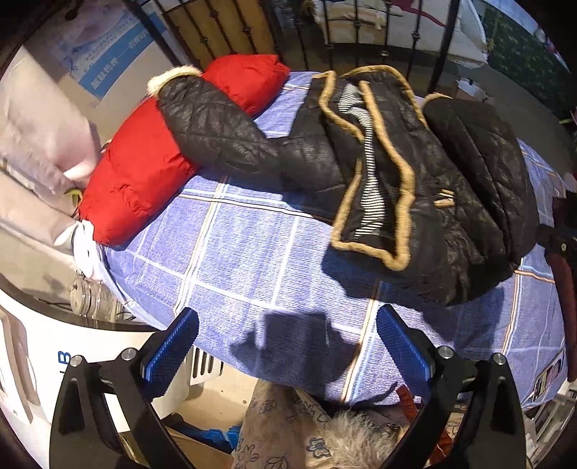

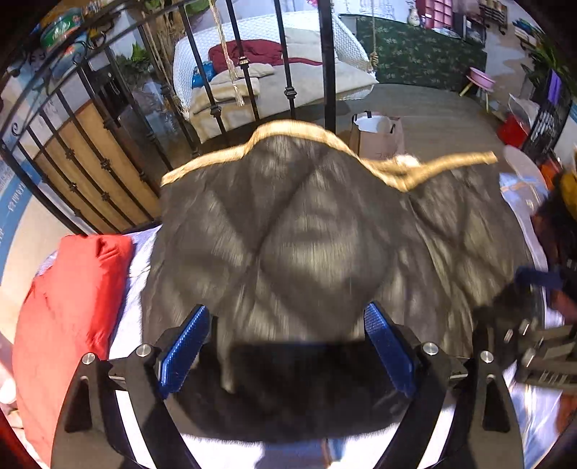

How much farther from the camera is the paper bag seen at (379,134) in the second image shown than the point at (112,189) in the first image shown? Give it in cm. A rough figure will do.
45 centimeters
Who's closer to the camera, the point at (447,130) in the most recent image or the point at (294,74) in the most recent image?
the point at (294,74) in the most recent image
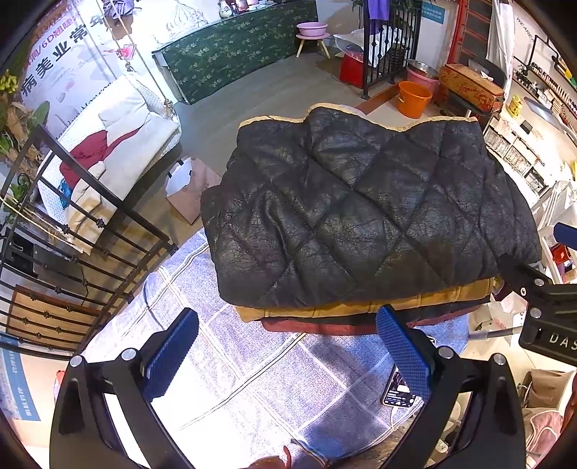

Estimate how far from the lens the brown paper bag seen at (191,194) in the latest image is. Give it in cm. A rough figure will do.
approx. 100 centimeters
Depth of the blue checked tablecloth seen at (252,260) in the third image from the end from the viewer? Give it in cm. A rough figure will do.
approx. 35 centimeters
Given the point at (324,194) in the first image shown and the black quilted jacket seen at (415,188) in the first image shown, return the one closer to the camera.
the black quilted jacket seen at (415,188) in the first image shown
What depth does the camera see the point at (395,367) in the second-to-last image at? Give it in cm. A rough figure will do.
approx. 7 centimeters
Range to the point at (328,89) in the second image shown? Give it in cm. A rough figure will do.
approx. 57 centimeters
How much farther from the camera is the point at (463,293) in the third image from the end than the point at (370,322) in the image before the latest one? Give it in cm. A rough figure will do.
14 centimeters
